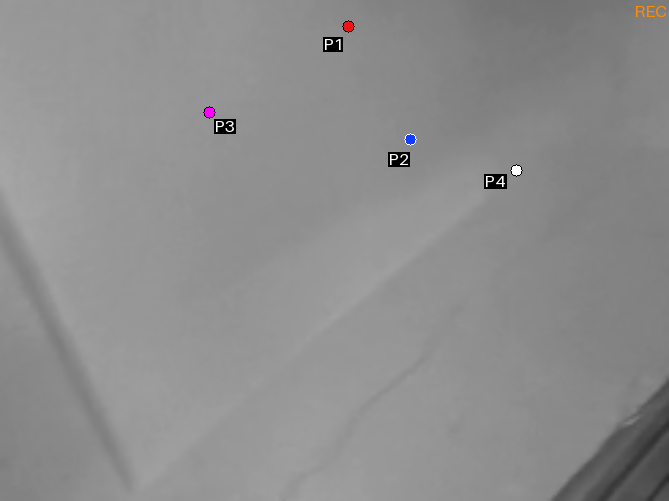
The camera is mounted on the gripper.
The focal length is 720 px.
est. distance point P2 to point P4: 4.1cm
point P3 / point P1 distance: 3.2cm
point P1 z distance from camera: 12.4cm
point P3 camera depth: 10.6cm
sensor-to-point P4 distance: 17.3cm
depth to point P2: 14.2cm
